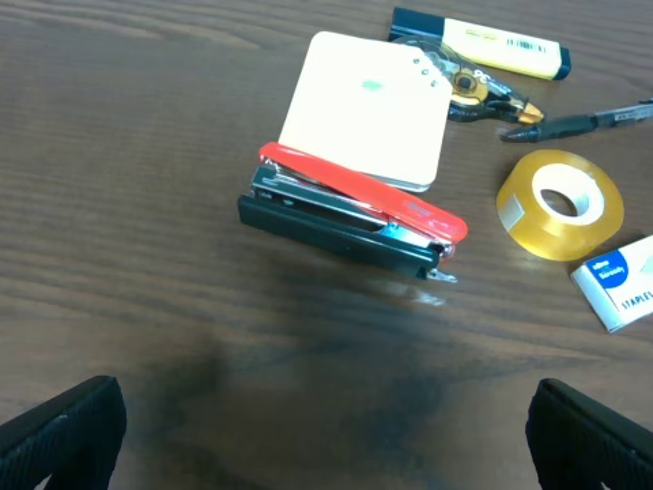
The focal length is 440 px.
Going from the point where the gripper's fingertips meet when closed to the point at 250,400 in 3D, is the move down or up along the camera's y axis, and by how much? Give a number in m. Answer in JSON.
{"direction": "down", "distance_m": 0.027}

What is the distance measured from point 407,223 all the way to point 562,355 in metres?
0.089

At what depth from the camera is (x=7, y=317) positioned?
7.08 inches

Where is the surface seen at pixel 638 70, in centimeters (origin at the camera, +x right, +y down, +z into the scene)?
(20.8, -11.7, 29.3)

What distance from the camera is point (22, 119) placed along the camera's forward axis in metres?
0.230

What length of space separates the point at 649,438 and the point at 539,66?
25.9cm

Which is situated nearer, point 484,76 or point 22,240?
point 22,240

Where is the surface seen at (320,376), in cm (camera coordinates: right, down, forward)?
(-0.3, 5.3, 18.0)

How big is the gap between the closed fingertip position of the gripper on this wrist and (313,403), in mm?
84

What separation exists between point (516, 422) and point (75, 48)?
0.999ft

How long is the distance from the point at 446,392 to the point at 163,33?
260 mm

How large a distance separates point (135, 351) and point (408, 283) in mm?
121

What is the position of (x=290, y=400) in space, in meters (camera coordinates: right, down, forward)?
(-0.014, 0.062, 0.174)

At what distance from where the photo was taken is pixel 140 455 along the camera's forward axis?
16.0 centimetres

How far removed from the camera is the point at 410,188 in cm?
21.6

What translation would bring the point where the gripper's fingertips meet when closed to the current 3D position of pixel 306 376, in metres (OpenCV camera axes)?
(-0.007, 0.019, 0.084)

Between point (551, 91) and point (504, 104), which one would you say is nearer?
point (504, 104)

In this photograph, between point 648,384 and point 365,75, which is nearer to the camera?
point 648,384

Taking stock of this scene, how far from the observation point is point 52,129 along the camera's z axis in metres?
0.228

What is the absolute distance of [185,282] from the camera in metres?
0.194

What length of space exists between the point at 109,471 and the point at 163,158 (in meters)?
0.166

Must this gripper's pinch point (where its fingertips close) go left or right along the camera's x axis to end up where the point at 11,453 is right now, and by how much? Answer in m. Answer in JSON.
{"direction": "left", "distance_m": 0.044}

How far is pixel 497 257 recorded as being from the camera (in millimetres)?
213

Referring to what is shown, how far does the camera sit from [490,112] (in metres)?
0.254

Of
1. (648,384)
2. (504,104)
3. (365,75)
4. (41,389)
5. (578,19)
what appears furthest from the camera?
(578,19)

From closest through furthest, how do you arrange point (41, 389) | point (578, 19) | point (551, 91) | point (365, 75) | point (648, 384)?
point (41, 389)
point (648, 384)
point (365, 75)
point (551, 91)
point (578, 19)

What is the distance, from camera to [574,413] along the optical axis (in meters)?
0.079
